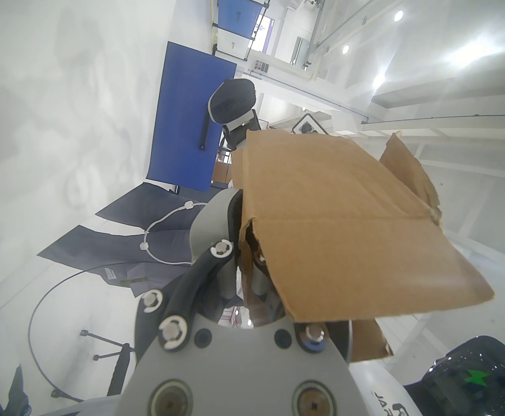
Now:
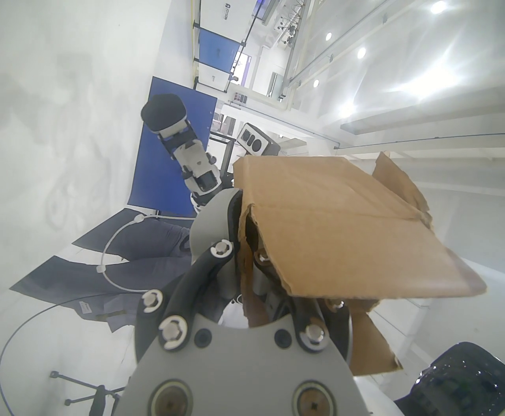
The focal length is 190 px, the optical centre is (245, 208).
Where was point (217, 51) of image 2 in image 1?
[238, 14]
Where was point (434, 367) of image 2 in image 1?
[450, 358]
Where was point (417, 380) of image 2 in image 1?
[430, 369]
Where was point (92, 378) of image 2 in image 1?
[118, 336]
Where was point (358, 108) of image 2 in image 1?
[391, 78]
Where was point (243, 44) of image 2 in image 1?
[265, 5]
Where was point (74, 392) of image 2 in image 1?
[102, 348]
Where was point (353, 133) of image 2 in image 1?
[384, 106]
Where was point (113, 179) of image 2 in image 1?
[130, 152]
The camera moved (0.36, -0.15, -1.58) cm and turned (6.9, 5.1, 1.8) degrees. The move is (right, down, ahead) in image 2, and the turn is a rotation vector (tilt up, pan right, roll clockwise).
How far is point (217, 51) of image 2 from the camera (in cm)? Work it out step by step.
Match in image 1: (238, 14)
Lens distortion: too large to triangulate
Depth: about 410.7 cm
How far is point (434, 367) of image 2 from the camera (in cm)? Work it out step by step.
Match in image 1: (450, 358)
Lens distortion: too large to triangulate
Depth: about 38.6 cm
